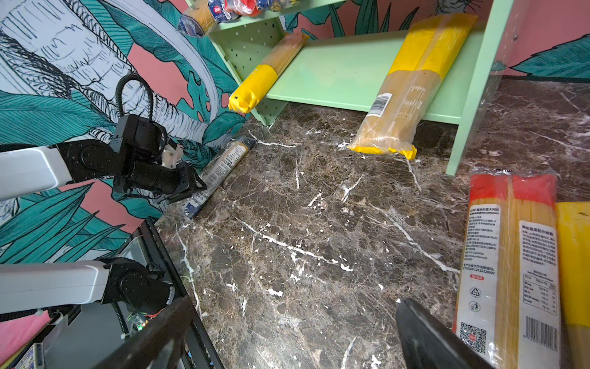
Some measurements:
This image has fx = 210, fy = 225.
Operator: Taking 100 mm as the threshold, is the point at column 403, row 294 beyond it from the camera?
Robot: yes
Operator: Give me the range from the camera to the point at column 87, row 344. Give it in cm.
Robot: 50.1
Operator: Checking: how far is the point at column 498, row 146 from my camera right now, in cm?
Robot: 34.5
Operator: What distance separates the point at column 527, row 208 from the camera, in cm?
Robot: 26.1
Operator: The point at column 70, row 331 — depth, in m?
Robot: 0.553
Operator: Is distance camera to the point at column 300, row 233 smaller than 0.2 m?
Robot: no
